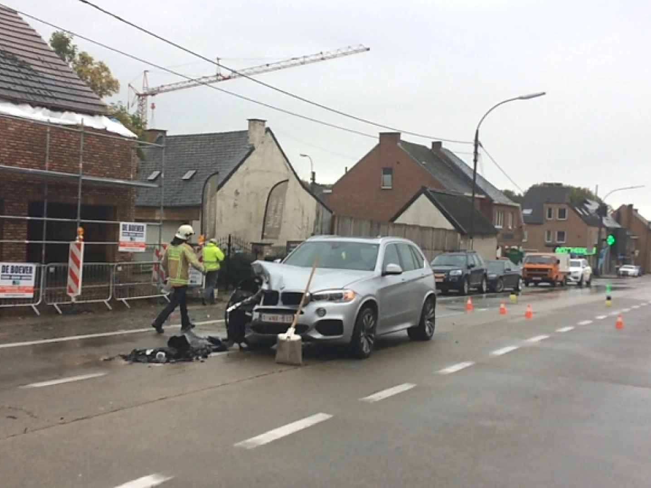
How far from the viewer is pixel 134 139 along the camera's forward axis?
18.0 m

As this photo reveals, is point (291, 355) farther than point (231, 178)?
No

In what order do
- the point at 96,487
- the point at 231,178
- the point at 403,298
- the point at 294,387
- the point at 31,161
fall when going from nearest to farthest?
the point at 96,487
the point at 294,387
the point at 403,298
the point at 31,161
the point at 231,178

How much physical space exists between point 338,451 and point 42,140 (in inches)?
487

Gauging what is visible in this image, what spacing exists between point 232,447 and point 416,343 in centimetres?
717

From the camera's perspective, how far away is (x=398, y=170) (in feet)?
183

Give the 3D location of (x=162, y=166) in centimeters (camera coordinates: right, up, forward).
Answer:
(-412, 195, 1900)

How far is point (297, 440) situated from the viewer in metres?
6.14

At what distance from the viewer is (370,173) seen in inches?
2259

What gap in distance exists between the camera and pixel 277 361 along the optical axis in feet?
32.4

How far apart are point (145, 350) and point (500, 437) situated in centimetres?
517

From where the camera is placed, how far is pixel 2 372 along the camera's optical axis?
8.76 metres

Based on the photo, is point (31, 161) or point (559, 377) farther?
point (31, 161)

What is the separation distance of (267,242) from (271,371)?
15.2 metres

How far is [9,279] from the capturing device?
1405 cm

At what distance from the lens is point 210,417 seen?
678 centimetres

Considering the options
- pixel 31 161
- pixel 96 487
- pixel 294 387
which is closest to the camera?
pixel 96 487

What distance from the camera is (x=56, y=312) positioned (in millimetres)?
14968

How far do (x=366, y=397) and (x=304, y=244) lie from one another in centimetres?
455

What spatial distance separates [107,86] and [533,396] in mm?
29428

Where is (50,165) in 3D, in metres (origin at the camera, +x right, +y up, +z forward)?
(-5.92, 1.69, 16.11)

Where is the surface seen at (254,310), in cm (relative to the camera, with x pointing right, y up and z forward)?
(-97, -92, 1039)

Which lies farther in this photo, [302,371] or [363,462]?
[302,371]
